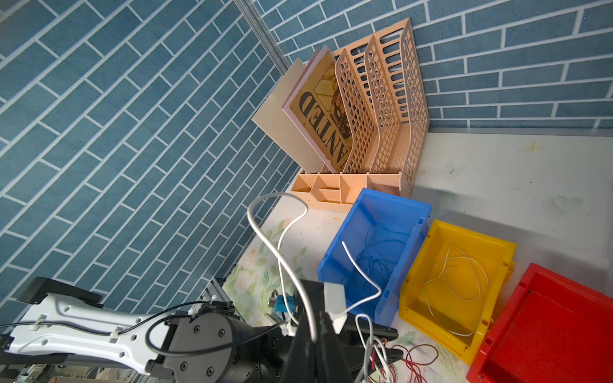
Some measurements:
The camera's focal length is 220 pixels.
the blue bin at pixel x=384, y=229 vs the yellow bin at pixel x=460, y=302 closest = yellow bin
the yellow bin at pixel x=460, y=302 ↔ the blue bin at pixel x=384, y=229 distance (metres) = 0.202
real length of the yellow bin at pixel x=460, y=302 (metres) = 0.182
